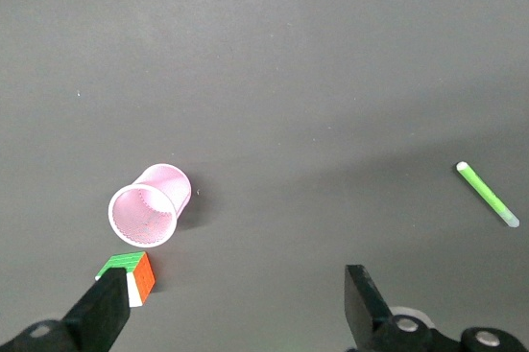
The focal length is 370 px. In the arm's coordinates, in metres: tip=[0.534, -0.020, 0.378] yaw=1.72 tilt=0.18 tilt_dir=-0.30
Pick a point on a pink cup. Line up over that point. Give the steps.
Pink cup: at (146, 208)
Spot straight below the gripper: (274, 127)
Error right in the image ≈ -0.187 m
Error up in the image ≈ -0.111 m
Image right, in the arm's axes = (cos(yaw), sin(yaw)) = (cos(1.72), sin(1.72)) = (-0.149, 0.989)
Image up, in the arm's axes = (-sin(yaw), cos(yaw)) = (-0.989, -0.149)
Move = error right * image right + error up * image up = -0.187 * (-0.149, 0.989) + (-0.111) * (-0.989, -0.149) = (0.138, -0.168) m
Goal = tip + move = (0.534, -0.020) + (0.138, -0.168) = (0.672, -0.188) m
Distance to move = sqrt(0.138^2 + (-0.168)^2) = 0.217 m
Already lined up (within 0.02 m)? 0.217 >= 0.02, so no
